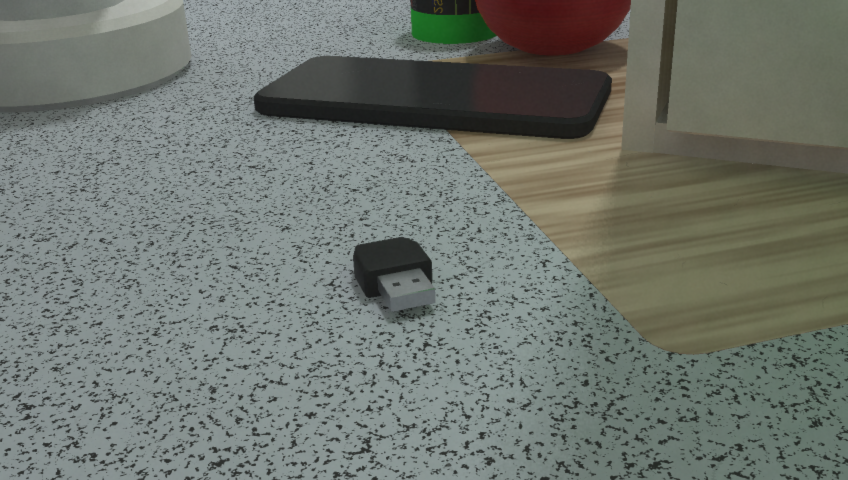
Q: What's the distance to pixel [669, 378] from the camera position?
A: Approximately 8.0 inches.
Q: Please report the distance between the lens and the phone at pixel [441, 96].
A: Maybe 14.4 inches.
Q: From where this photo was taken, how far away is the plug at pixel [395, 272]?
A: The plug at pixel [395, 272] sits about 9.4 inches away.
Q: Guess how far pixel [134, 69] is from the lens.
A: Around 16.0 inches.
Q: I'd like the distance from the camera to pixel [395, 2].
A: Around 22.5 inches.
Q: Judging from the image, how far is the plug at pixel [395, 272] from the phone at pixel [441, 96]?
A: Best guess: 5.7 inches.
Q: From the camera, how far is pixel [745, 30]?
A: I'd estimate 11.2 inches.
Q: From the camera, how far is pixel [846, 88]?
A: 11.0 inches or so.
